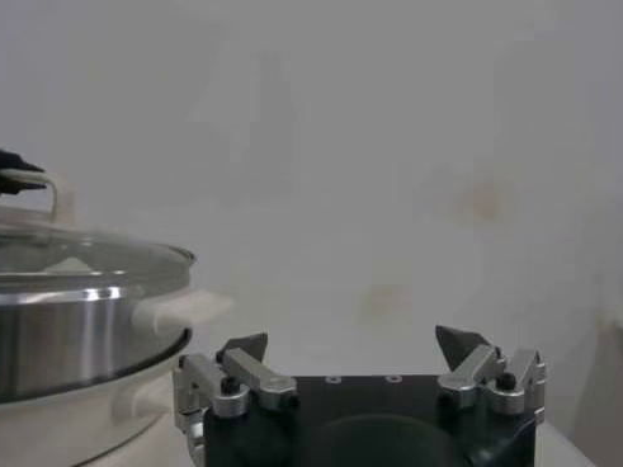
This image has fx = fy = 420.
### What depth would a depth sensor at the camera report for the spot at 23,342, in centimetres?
around 24.8 cm

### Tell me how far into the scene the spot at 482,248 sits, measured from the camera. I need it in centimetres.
around 66.8 cm

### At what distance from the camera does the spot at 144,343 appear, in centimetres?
around 30.5 cm

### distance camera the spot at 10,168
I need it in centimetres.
around 34.2 cm

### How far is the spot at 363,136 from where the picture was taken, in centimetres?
around 66.4 cm

